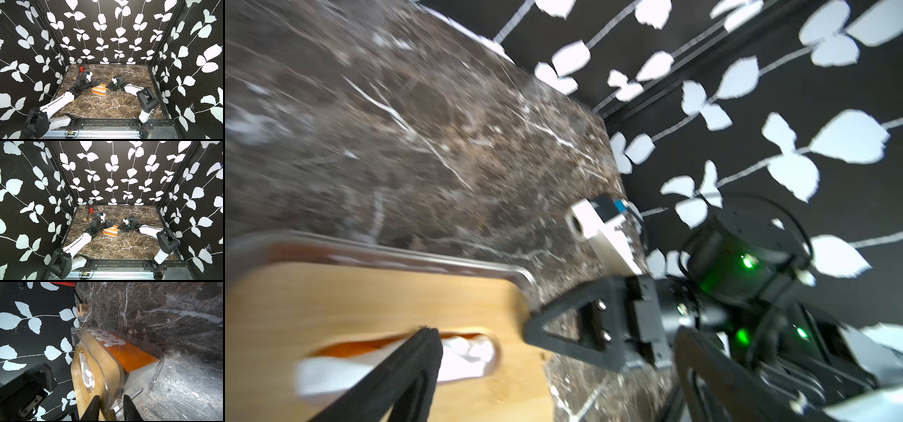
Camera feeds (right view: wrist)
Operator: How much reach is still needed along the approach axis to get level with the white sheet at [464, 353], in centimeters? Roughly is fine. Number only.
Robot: 4
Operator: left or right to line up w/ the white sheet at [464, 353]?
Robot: left
